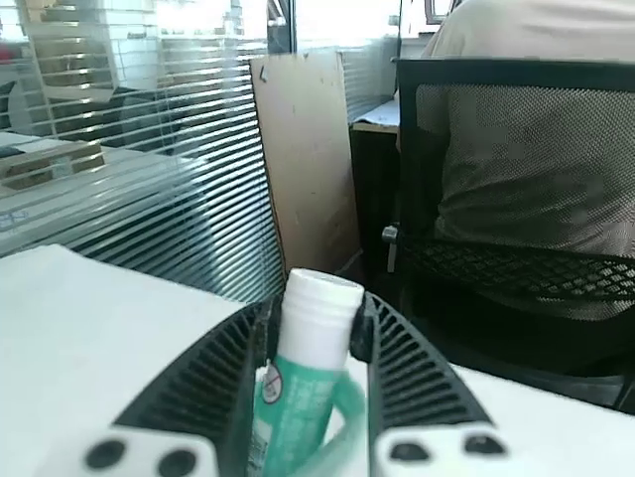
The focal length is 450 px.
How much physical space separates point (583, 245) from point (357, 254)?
91.3cm

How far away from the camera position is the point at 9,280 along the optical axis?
1.995ft

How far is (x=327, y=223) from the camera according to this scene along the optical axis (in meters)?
1.405

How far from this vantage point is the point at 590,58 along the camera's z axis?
0.700m

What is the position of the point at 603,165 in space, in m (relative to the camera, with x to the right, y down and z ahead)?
(0.435, -0.116, 0.708)

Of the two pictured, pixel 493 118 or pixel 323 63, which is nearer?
pixel 493 118

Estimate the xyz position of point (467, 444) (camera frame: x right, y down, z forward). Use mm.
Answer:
(24, 36, 78)

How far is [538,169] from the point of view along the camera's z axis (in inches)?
29.74

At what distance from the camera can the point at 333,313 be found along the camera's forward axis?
123mm

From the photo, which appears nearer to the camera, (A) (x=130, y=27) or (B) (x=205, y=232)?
(A) (x=130, y=27)

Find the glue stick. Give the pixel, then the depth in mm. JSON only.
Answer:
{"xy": [319, 299], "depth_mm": 123}

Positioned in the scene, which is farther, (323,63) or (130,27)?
(323,63)

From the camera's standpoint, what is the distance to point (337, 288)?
0.124 meters

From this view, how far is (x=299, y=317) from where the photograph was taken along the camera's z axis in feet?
0.405

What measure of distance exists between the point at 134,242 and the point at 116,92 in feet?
0.914

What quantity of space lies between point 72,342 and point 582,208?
0.768 metres

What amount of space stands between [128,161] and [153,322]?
1.474 ft

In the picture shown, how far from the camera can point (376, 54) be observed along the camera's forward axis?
5.721ft
